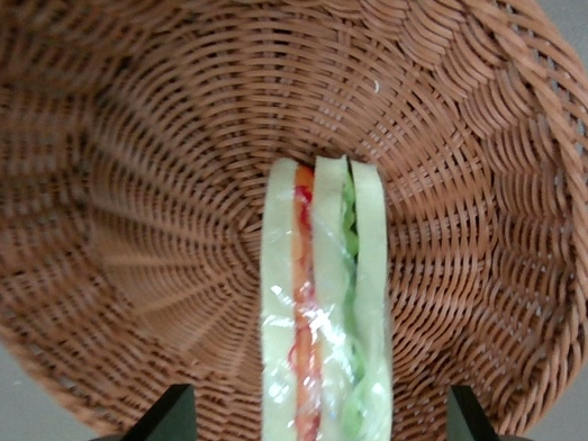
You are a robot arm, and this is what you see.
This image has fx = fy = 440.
Along the approach axis only, how far from the fingertips to the basket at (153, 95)?
a. 131 mm
b. 40 mm
c. 59 mm
d. 88 mm
Answer: c
Camera view: the basket left or right of the gripper?
a. right
b. left
Answer: b
gripper cam: up or down to line up with the basket?
a. up
b. down
Answer: a
